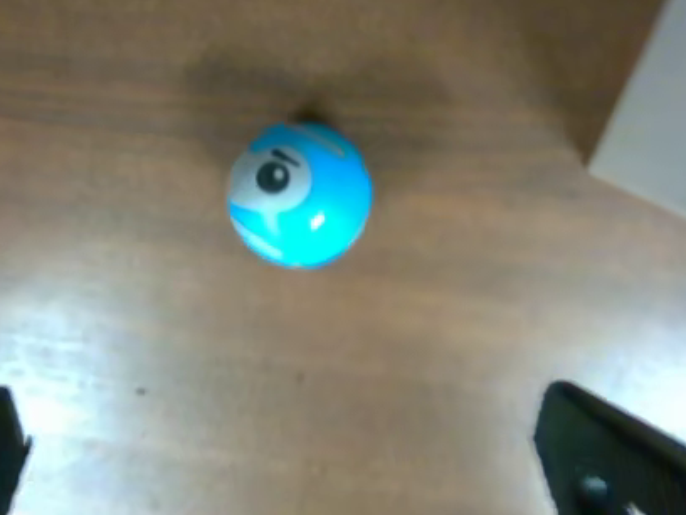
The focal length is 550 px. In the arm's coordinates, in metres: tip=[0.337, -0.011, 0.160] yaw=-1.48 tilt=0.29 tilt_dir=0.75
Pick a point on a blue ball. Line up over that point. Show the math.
Blue ball: pixel (301, 187)
Going straight down, the gripper lands at: (340, 236)
Error right in the image ≈ -0.014 m
Error up in the image ≈ 0.019 m
Image right, in the arm's axes = (cos(yaw), sin(yaw)) = (cos(-1.48), sin(-1.48)) = (0.091, -0.996)
Image up, in the arm's axes = (-sin(yaw), cos(yaw)) = (0.996, 0.091)
Move = error right × image right + error up × image up = -0.014 × (0.091, -0.996) + 0.019 × (0.996, 0.091) = (0.018, 0.016) m
New position = tip + move = (0.337, -0.011) + (0.018, 0.016) = (0.355, 0.005) m
Distance to move = √(0.018² + 0.016²) = 0.024 m
Lined up before moving (within 0.02 m)? 0.024 ≥ 0.02, so no
